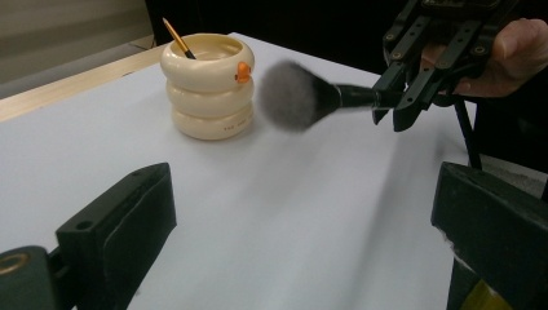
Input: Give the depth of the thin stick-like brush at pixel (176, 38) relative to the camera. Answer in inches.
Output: 12.1 in, roughly.
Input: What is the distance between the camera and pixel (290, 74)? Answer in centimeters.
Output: 9.7 cm or so.
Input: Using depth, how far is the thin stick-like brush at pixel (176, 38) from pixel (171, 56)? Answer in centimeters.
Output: I'd say 3.6 cm.
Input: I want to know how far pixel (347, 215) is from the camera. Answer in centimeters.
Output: Roughly 27.1 cm from the viewpoint.
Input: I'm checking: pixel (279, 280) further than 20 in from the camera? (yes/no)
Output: no
